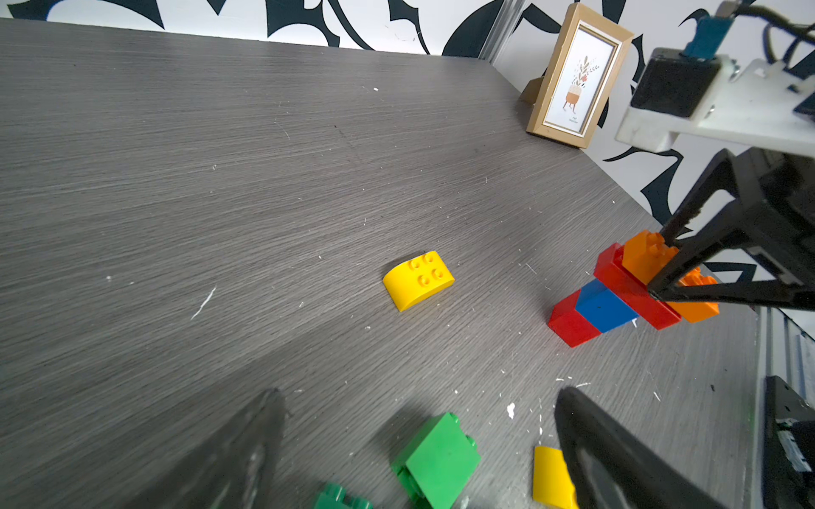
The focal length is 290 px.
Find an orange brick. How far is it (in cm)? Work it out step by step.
Position in the image: (646, 253)
Opposite edges: (629, 271), (662, 236)
Span in pixels = sqrt((662 - 629)^2 + (271 - 236)^2) = 48 px
True span ≈ 3.7 cm
Distance from the camera = focal length * true span / span in pixels = 290 * 3.7 / 48 = 22.4 cm
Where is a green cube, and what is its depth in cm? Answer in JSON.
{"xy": [434, 467], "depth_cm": 16.2}
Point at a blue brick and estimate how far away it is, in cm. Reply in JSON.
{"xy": [601, 306], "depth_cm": 25.0}
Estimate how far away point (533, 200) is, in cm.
42.9
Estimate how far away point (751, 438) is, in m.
0.32
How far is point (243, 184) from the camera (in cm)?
26.0
